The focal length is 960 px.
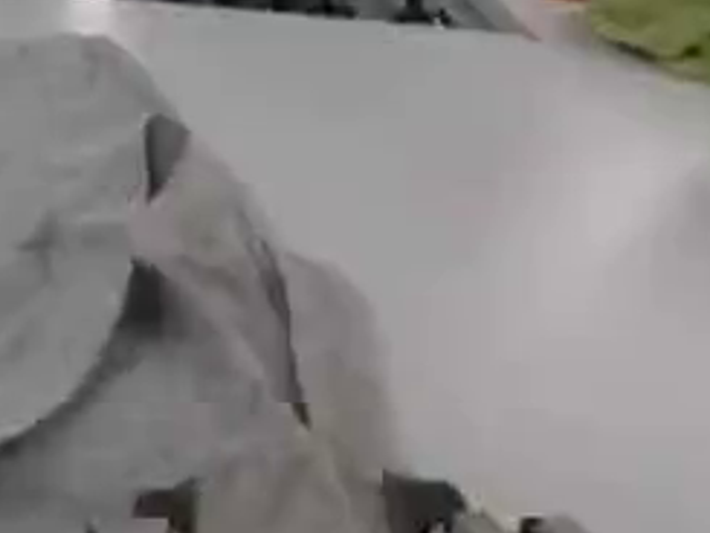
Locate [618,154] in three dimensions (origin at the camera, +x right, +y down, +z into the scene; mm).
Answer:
(164, -70, 621)

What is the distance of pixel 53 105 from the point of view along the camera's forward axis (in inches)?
20.14

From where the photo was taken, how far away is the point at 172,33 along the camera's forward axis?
0.634 meters

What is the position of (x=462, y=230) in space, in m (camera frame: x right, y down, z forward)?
(0.053, -0.018, 0.494)

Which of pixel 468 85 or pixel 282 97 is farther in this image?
pixel 468 85

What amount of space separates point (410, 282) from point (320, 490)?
15.2 cm

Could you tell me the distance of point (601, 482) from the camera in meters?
0.357

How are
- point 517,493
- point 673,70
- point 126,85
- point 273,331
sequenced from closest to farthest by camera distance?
point 517,493, point 273,331, point 126,85, point 673,70

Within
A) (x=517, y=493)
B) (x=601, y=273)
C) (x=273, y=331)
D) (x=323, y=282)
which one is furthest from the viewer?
(x=601, y=273)

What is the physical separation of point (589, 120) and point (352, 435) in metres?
0.383

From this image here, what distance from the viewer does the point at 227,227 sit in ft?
1.349

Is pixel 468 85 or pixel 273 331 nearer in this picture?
pixel 273 331

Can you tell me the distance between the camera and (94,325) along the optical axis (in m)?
0.345

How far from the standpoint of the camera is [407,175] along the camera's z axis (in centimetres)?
53.5

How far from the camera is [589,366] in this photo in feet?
1.370

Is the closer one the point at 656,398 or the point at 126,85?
the point at 656,398

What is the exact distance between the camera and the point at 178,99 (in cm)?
55.2

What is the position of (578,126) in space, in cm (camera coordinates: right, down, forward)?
(14.5, -9.1, 64.5)

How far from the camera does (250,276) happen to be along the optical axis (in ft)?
1.292

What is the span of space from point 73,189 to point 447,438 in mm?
208

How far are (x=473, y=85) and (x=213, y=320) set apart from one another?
36.4 centimetres

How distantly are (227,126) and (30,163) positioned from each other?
0.399 ft

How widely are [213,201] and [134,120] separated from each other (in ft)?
0.393
